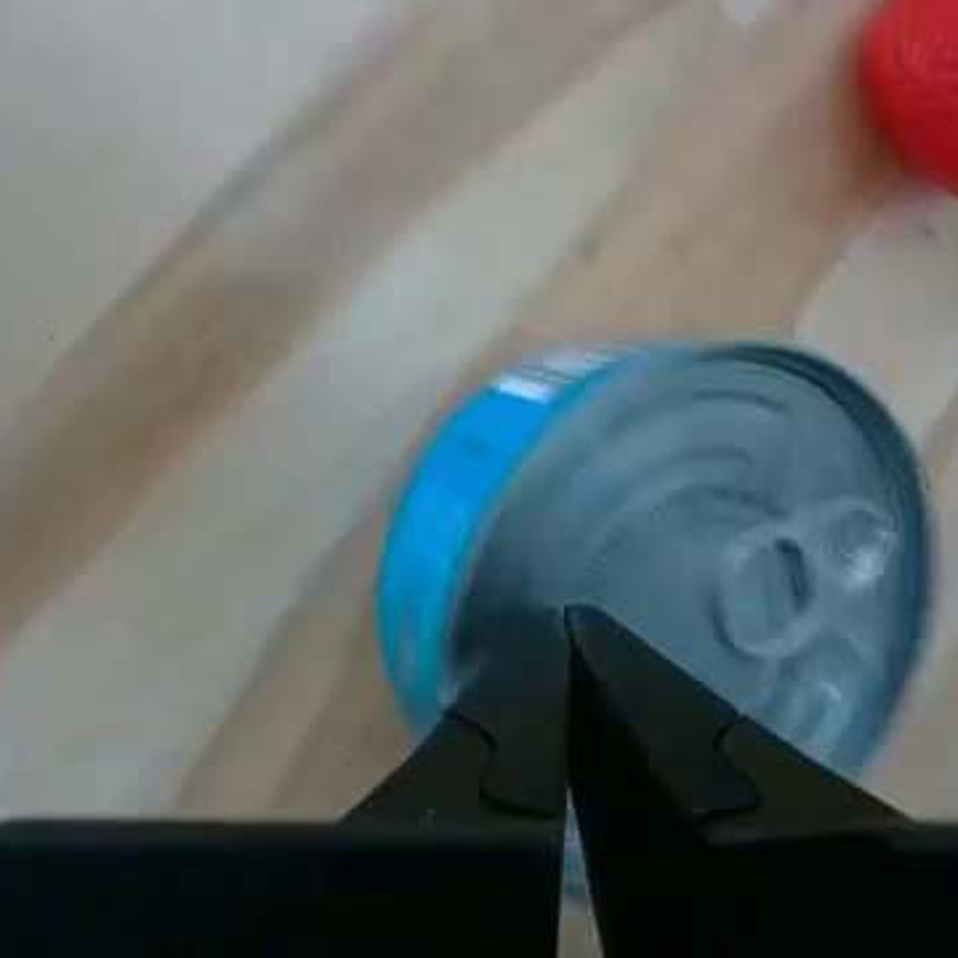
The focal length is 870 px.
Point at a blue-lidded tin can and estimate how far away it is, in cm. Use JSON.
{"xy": [671, 482], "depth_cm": 11.6}
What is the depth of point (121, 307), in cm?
11.2
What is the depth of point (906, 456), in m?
0.129
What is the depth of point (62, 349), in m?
0.111
